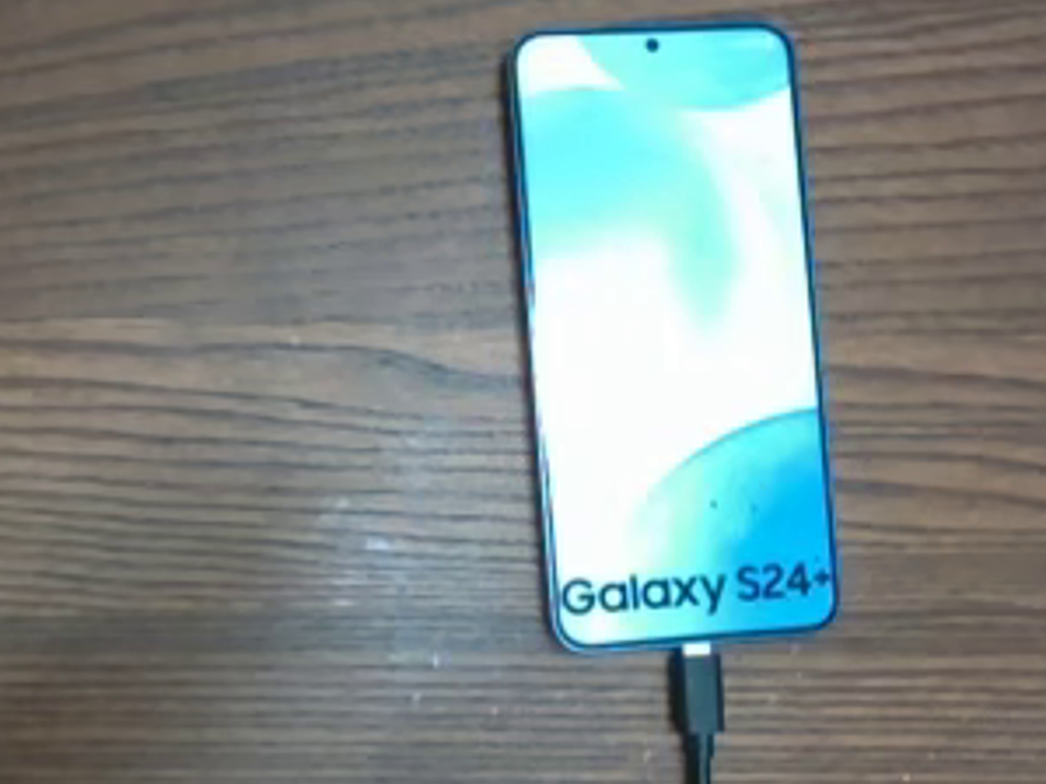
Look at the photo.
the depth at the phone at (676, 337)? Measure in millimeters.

289 mm

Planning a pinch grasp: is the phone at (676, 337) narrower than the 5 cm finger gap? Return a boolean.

False

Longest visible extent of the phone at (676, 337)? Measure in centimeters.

15.6 cm

